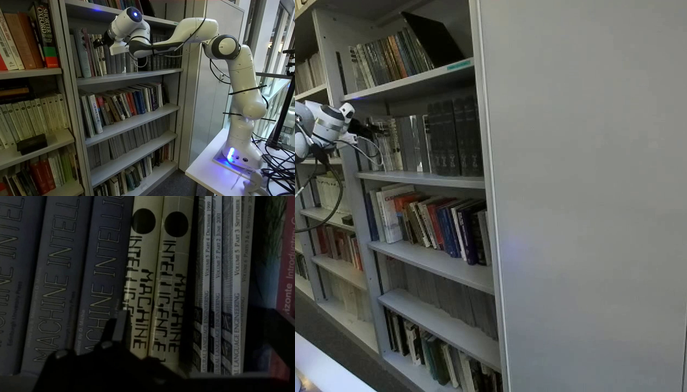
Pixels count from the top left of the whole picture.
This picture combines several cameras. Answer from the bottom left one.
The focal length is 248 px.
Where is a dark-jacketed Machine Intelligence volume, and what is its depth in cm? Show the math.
Pixel: (109, 250)
Endpoints: (87, 254), (126, 259)
Apparent size = √((126 - 87)² + (259 - 254)²) = 39 px
Real size ≈ 3.6 cm
Distance = focal length · real size / apparent size = 248 · 3.6 / 39 = 22.9 cm
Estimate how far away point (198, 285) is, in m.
0.22
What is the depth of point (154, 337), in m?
0.23
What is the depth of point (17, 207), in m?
0.21
